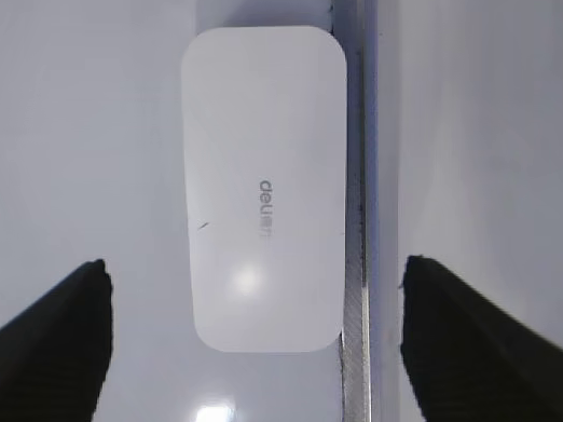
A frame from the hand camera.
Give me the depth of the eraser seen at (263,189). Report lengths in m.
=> 0.204
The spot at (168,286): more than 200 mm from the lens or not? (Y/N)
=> Y.
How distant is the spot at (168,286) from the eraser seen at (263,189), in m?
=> 0.079
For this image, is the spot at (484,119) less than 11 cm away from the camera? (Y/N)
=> N.
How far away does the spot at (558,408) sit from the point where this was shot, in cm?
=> 7.0
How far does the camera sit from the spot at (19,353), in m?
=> 0.080
